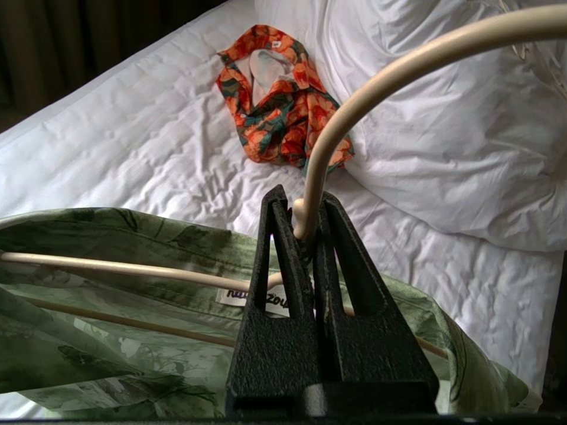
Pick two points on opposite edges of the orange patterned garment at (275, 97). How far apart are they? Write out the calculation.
True size ≈ 22.5 cm
Edge pixels: (234, 122), (317, 73)
Apparent size = √((317 − 234)² + (122 − 73)²) = 96 px
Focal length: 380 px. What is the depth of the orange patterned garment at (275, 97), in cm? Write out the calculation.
Distance from the camera = focal length × true size / apparent size = 380 × 22.5 / 96 = 89.1 cm
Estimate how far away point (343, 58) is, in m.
0.86
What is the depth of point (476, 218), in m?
0.82
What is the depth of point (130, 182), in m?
0.74
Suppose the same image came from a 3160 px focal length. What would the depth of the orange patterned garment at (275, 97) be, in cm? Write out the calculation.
Distance from the camera = focal length × true size / apparent size = 3160 × 22.5 / 96 = 740.6 cm
